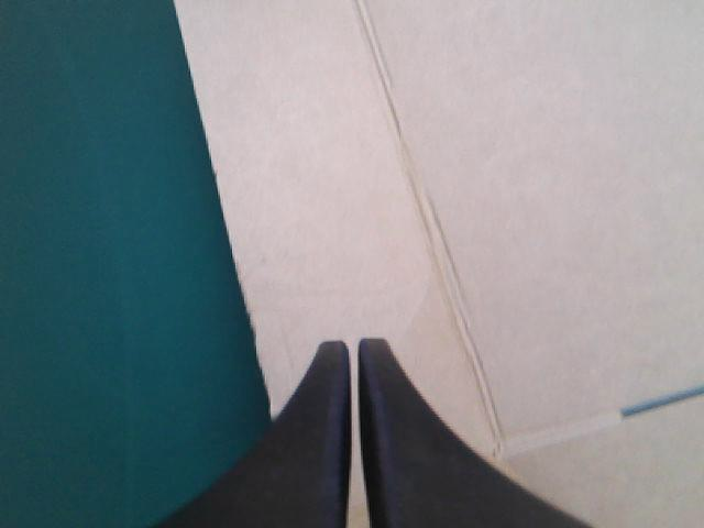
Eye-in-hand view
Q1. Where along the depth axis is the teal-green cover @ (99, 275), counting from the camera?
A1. 31.8 centimetres

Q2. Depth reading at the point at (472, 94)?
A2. 29.3 centimetres

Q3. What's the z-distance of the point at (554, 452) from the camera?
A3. 25.4 centimetres

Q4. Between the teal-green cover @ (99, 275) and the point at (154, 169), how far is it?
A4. 6.9 centimetres

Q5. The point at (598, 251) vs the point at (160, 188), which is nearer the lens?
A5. The point at (598, 251)

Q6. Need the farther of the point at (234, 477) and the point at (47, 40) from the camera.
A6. The point at (47, 40)

